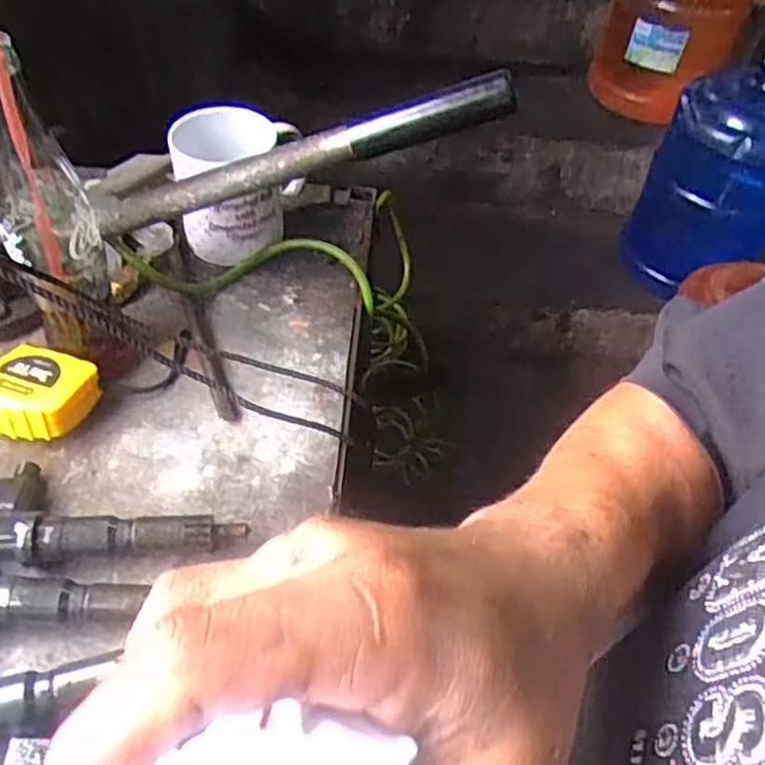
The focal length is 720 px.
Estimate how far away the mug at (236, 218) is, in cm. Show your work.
Endpoints: (227, 104), (227, 267)
Physical span ≈ 13.2 cm
Apparent span = 267 − 104 = 163 px
Distance from the camera = focal length × physical span ÷ apparent span = 720 × 13.2 ÷ 163 = 58.3 cm
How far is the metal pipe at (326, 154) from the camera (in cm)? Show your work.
Endpoints: (95, 217), (514, 91)
Physical span ≈ 27.1 cm
Apparent span = √((514 − 95)² + (217 − 91)²) = 438 px
Distance from the camera = focal length × physical span ÷ apparent span = 720 × 27.1 ÷ 438 = 44.5 cm
